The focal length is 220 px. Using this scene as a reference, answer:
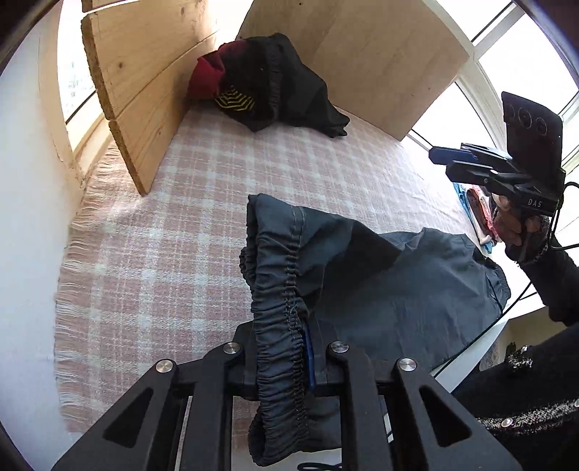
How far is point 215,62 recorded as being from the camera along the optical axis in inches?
7.13

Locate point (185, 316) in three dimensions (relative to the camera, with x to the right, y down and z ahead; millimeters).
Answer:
(-76, 53, 150)

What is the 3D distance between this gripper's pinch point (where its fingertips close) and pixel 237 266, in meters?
0.069

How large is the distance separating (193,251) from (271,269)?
10.9 cm

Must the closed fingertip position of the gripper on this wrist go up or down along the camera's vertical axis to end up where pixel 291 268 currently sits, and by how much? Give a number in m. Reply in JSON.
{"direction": "up", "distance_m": 0.025}

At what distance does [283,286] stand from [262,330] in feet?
0.066

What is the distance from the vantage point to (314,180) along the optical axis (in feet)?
0.870

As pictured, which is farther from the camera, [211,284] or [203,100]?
[203,100]

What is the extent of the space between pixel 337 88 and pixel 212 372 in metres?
0.536

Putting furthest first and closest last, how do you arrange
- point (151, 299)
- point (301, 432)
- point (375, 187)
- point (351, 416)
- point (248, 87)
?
point (375, 187)
point (248, 87)
point (151, 299)
point (301, 432)
point (351, 416)

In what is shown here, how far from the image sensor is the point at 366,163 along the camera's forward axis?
33.5 cm

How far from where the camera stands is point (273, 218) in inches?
3.75

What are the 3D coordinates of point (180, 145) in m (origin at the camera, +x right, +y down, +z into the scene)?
(-0.119, -0.111, 0.211)

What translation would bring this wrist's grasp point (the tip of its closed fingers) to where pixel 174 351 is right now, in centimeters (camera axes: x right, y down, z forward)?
(-8.2, 4.3, 0.5)

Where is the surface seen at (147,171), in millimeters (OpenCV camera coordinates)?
(-126, -67, 167)

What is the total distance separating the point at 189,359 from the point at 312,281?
111mm

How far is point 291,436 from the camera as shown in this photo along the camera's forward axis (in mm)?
66

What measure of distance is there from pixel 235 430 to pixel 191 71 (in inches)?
15.18

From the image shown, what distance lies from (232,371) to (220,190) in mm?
176

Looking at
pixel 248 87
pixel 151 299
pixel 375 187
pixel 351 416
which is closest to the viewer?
pixel 351 416

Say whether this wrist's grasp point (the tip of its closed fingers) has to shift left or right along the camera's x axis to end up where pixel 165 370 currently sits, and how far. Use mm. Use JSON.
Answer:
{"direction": "left", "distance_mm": 41}

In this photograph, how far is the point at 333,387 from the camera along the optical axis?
0.062 m

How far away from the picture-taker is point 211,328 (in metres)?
0.155

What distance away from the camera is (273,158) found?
0.255m

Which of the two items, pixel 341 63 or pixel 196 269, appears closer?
pixel 196 269

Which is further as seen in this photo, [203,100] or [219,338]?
[203,100]

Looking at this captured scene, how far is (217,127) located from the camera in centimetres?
24.3
